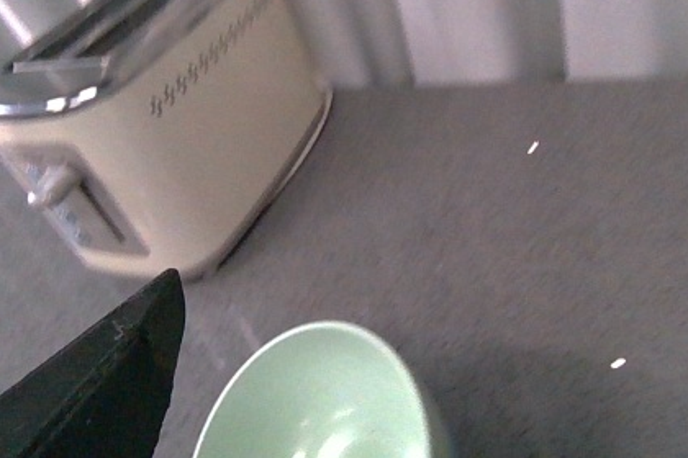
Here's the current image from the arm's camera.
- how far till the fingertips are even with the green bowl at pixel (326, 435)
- around 0.142 m
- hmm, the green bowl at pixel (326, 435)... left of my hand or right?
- left
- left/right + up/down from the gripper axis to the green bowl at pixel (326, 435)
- 0.042 m left; 0.235 m down
